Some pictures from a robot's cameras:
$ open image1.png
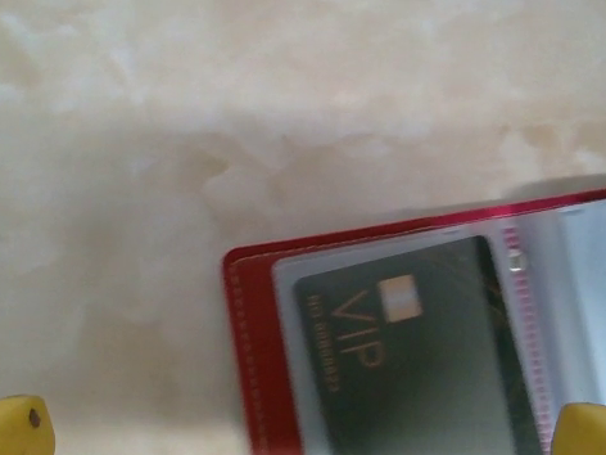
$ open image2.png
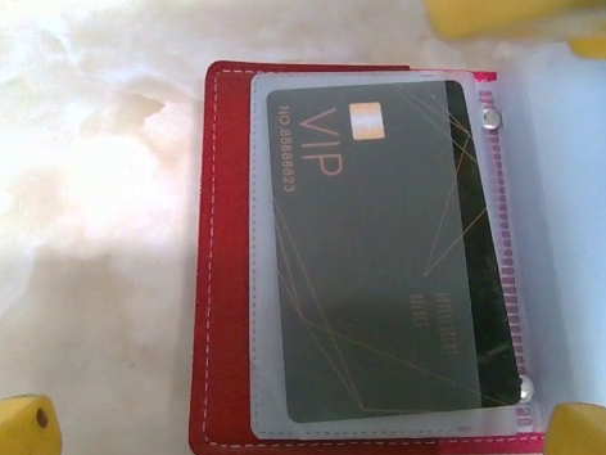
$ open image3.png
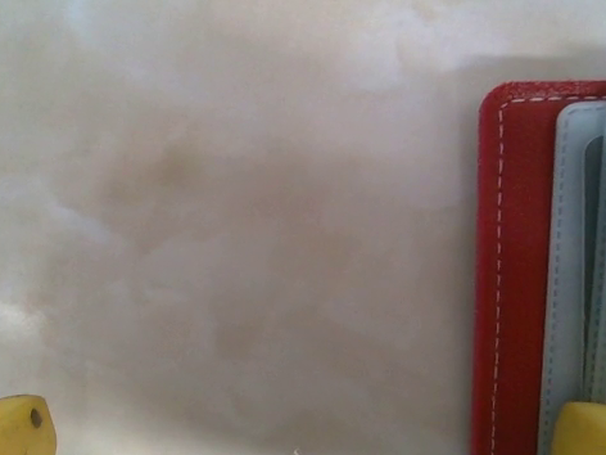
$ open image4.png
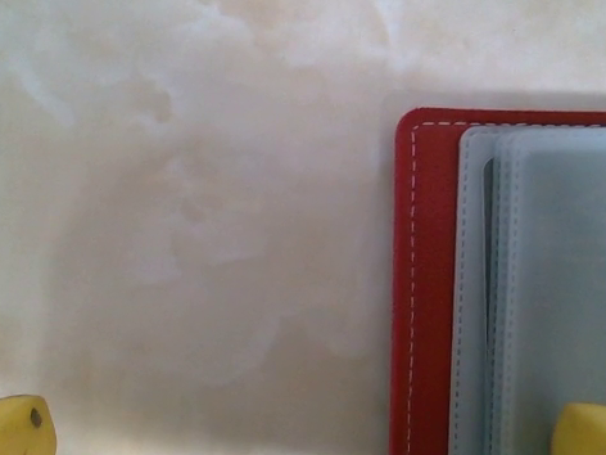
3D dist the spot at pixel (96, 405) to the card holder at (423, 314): 7 cm
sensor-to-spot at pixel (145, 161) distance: 11 cm
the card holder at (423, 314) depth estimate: 10 cm
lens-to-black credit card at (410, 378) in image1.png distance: 13 cm
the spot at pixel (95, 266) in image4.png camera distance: 11 cm
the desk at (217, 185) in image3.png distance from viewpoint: 10 cm
